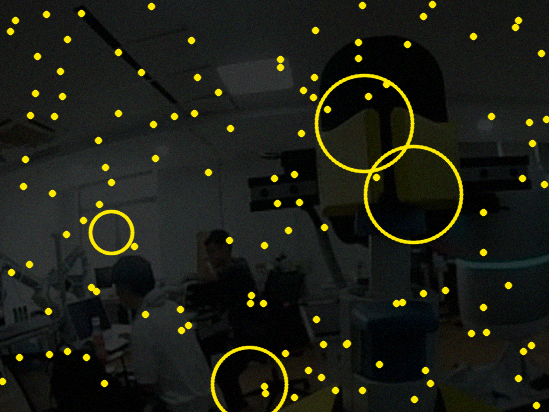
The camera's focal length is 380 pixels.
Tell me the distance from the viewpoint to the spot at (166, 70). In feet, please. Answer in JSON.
{"estimate_ft": 9.4}

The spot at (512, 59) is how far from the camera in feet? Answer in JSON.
{"estimate_ft": 8.8}

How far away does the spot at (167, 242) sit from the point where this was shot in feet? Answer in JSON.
{"estimate_ft": 17.8}

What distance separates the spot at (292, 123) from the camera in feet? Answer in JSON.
{"estimate_ft": 14.0}

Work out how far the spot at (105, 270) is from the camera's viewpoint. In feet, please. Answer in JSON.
{"estimate_ft": 18.2}

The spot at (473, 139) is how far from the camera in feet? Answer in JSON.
{"estimate_ft": 16.3}

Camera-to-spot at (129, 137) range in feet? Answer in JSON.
{"estimate_ft": 13.2}

